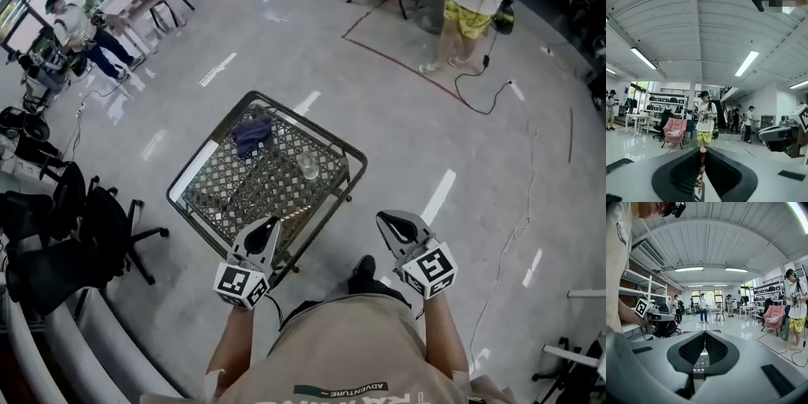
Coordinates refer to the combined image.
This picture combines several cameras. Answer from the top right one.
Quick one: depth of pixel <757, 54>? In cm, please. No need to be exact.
165 centimeters from the camera.
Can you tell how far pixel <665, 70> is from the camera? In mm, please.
I'd say 3573 millimeters.
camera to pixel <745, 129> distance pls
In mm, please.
Approximately 3785 millimeters.
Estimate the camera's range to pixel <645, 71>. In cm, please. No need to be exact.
Close to 352 centimeters.
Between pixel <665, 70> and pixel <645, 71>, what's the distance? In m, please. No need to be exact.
Roughly 1.09 meters in a straight line.
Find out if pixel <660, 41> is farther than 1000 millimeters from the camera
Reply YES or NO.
YES
